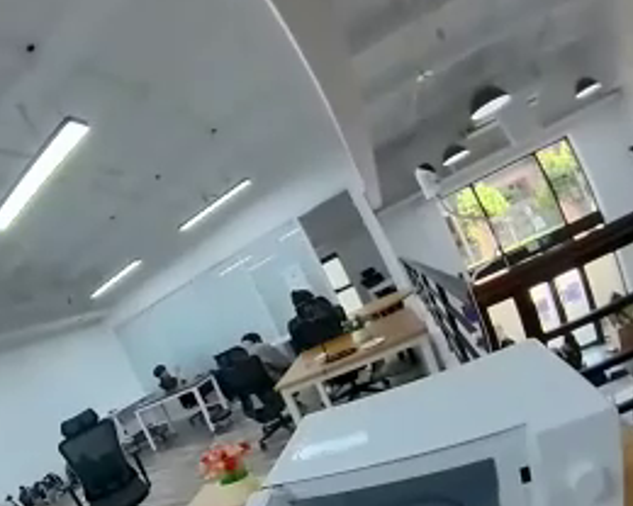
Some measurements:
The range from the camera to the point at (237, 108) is 4.5 metres.
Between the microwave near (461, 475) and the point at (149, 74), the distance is 3.7 metres.
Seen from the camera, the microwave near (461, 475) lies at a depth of 0.6 metres.
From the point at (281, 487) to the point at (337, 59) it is 1.9 metres.
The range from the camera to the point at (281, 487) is 0.5 metres.
